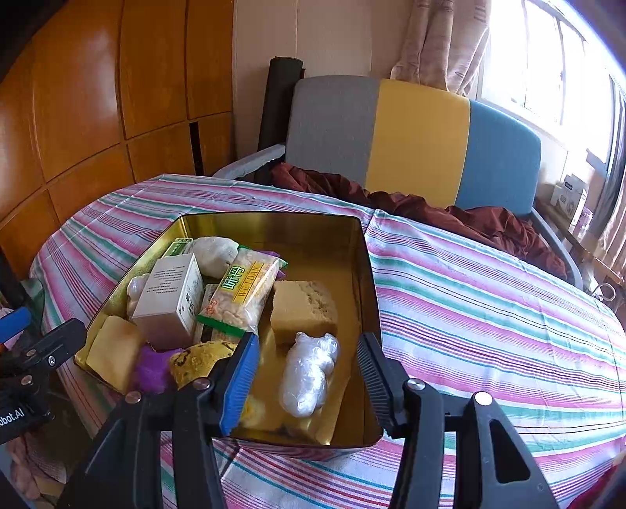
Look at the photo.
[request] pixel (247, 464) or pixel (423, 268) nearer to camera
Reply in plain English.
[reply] Measured from the camera, the closer of pixel (247, 464) and pixel (423, 268) is pixel (247, 464).
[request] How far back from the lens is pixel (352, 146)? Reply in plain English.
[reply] The camera is separated from pixel (352, 146) by 85.1 centimeters.
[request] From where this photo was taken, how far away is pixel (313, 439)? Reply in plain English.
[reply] The camera sees pixel (313, 439) at a depth of 15.7 centimeters.
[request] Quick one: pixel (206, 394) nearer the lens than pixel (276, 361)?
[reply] yes
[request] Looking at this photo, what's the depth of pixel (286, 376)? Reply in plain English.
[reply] From the lens, pixel (286, 376) is about 16.3 centimeters away.
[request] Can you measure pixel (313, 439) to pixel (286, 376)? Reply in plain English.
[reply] Taking depth into account, pixel (313, 439) and pixel (286, 376) are 6.0 centimeters apart.
